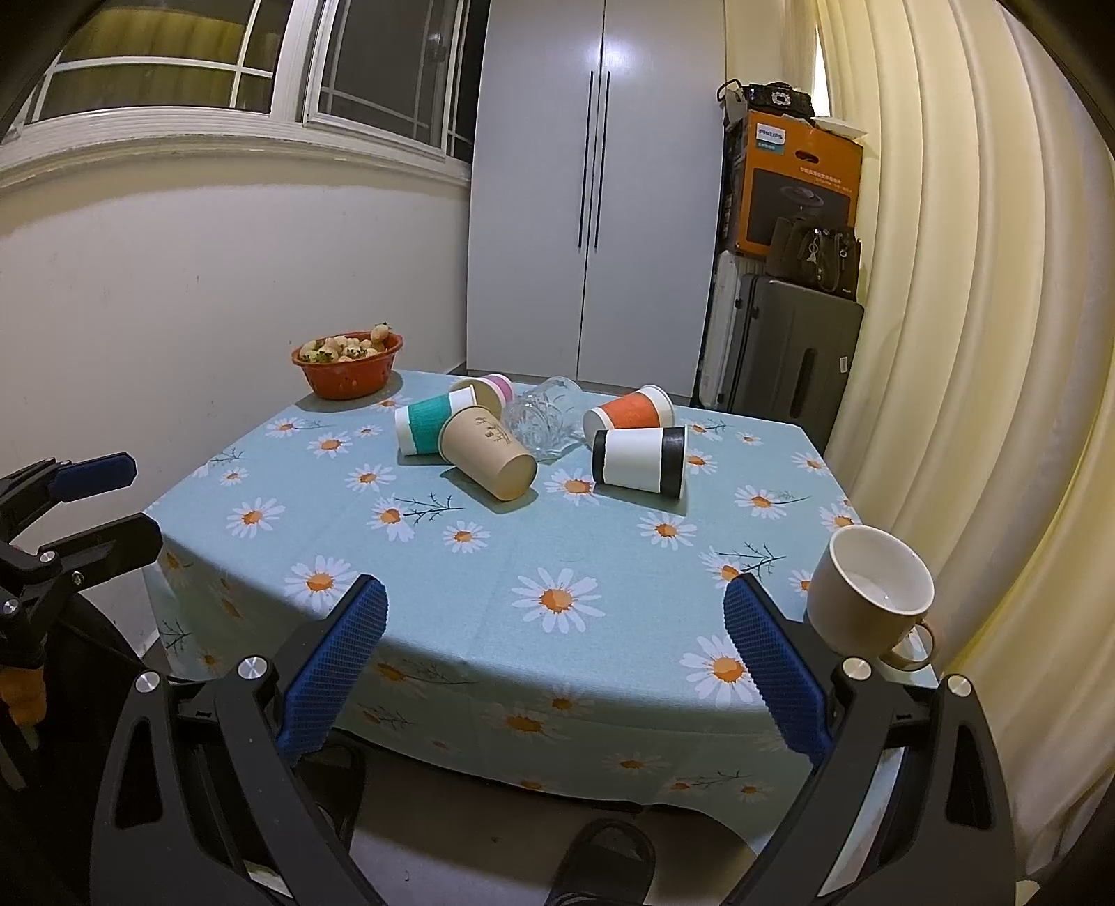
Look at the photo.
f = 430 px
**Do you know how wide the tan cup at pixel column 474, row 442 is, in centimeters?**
Somewhere near 5.7 centimeters.

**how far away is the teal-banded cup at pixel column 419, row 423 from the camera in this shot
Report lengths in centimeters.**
About 44.3 centimeters from the camera.

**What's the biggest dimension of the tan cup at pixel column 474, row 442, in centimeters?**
Probably 10.3 centimeters.

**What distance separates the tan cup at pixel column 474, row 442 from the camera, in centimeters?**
Estimated at 40.1 centimeters.

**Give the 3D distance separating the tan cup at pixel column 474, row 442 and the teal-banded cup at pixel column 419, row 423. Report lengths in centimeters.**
approx 8.3 centimeters

